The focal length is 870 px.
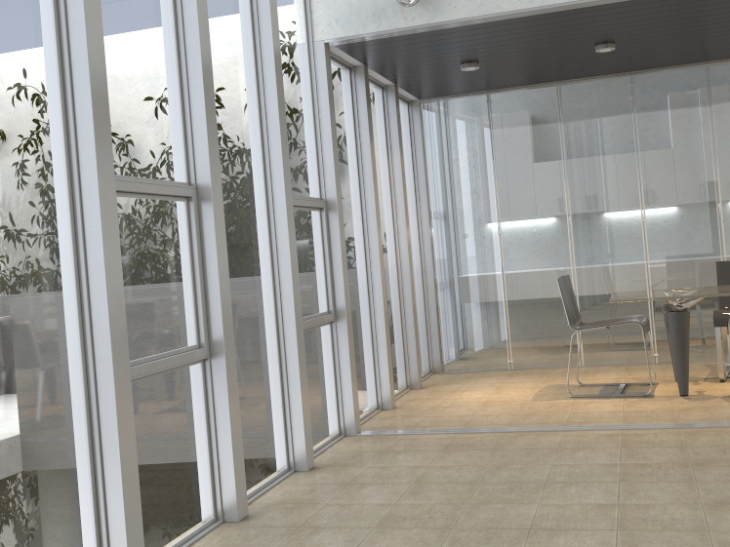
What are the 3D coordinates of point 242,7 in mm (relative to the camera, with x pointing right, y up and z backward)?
(-695, 1514, -4892)

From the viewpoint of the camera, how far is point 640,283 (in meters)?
7.92

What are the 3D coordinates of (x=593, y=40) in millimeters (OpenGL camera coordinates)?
(1729, 1762, -6450)

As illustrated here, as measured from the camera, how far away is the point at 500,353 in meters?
8.33

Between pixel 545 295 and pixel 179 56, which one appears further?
pixel 545 295

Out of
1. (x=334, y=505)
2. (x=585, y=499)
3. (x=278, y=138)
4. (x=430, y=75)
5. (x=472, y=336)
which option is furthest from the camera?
(x=472, y=336)

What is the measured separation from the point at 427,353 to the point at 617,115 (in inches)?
114

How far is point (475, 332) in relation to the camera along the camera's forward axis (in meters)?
8.42

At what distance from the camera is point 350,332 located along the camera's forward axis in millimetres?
5955

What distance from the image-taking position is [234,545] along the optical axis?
151 inches

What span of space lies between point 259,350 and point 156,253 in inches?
44.4

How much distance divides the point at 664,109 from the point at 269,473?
512cm

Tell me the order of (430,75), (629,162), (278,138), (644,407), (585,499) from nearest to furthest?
(585,499) → (278,138) → (644,407) → (430,75) → (629,162)

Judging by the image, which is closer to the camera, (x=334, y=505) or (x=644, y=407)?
(x=334, y=505)

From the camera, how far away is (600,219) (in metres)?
8.02

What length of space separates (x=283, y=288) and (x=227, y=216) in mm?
671

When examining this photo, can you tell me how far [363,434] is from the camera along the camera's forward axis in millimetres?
5892

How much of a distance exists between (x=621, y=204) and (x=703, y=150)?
86cm

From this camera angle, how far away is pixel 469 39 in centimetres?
613

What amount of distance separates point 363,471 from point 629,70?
4.76 meters

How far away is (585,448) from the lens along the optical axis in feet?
16.4

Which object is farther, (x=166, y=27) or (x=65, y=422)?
(x=166, y=27)

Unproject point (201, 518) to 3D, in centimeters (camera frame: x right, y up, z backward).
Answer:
(-76, -113, -406)
